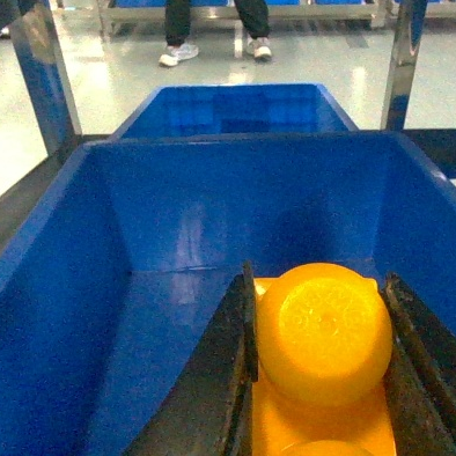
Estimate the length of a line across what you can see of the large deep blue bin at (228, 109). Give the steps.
Actual size ≈ 33.6 cm
Edge pixels: (135, 112), (339, 106)
Apparent size = √((339 − 135)² + (112 − 106)²) = 204 px
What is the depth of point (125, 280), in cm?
55.7
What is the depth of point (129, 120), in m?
0.695
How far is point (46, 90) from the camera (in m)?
0.856
